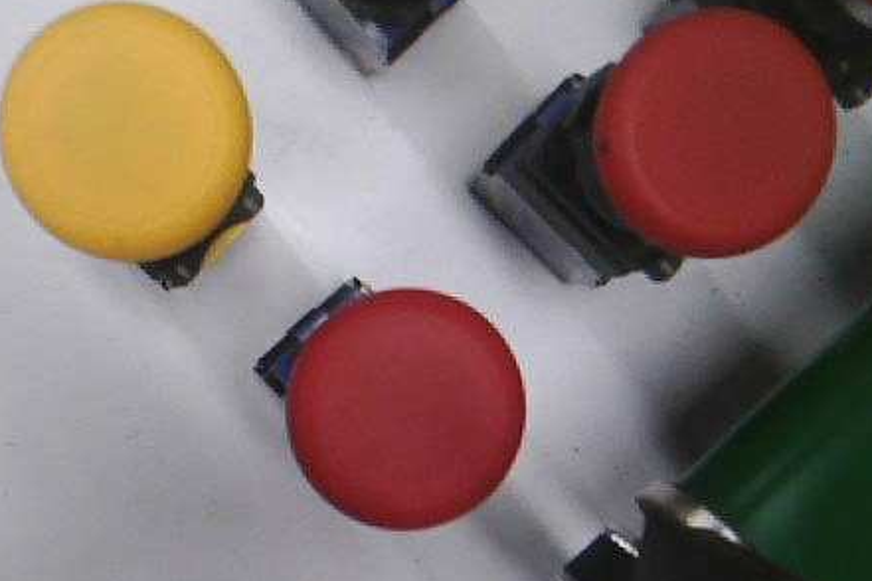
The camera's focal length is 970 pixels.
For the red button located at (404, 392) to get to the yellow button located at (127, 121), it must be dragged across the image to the left.
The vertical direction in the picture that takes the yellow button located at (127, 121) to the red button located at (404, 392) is down.
